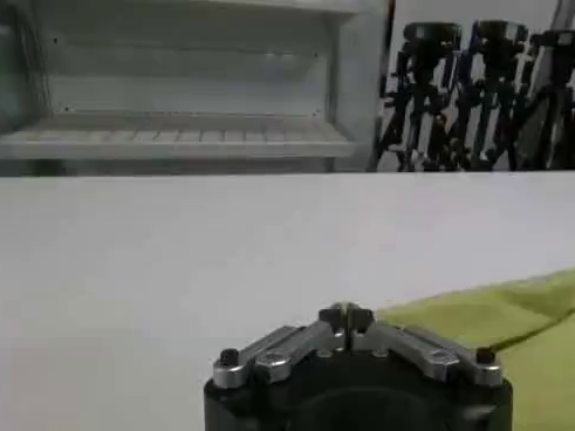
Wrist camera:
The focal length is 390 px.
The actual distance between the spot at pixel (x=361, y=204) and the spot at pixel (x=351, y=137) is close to 0.630 meters.
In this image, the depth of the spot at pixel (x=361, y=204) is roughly 0.508 meters.
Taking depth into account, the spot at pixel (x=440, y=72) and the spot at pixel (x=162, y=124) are 0.834 meters apart.
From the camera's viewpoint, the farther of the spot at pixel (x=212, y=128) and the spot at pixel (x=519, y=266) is the spot at pixel (x=212, y=128).
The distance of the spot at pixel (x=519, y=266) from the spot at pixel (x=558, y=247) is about 0.082 meters.
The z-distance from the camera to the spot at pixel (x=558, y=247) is 0.406 meters.
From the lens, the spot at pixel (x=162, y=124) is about 1.177 meters away.
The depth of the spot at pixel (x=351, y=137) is 1.097 meters.
